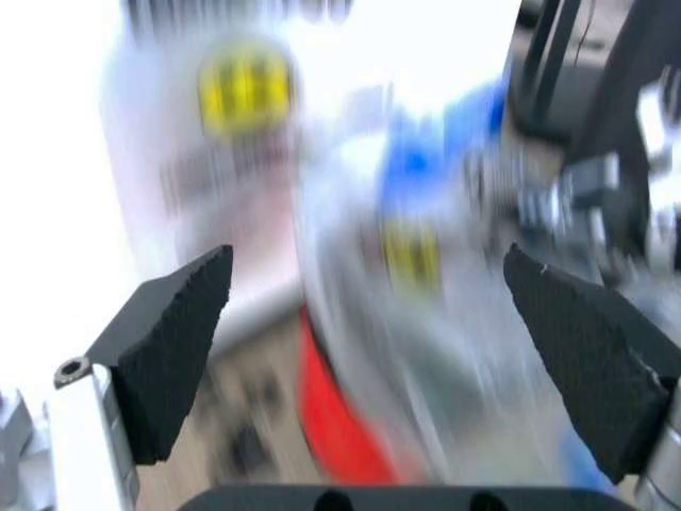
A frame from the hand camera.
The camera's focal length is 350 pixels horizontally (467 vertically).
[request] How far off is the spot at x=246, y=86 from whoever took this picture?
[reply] It's 0.382 m away.
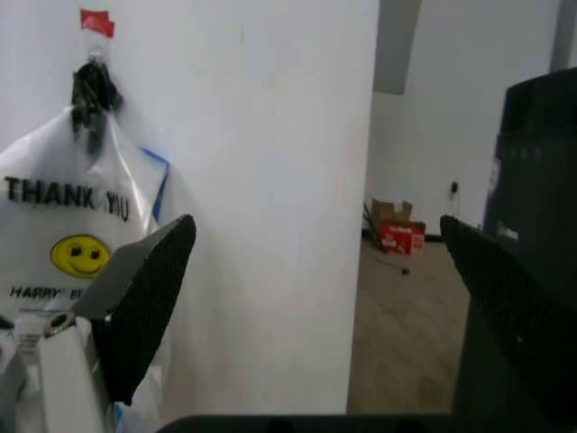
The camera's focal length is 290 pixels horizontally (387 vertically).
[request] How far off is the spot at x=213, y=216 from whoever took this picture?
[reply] It's 0.565 m away.
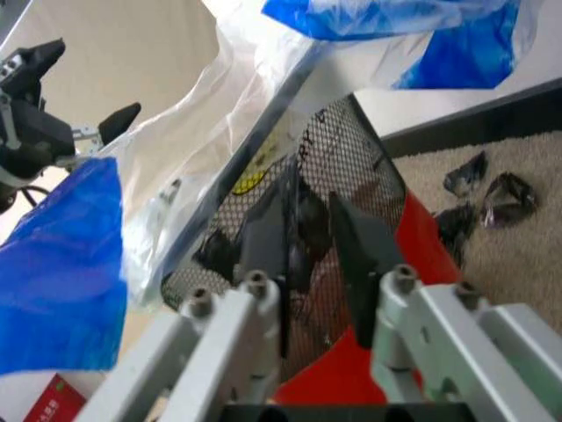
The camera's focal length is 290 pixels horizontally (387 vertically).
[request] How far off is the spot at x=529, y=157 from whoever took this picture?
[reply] It's 0.344 m away.
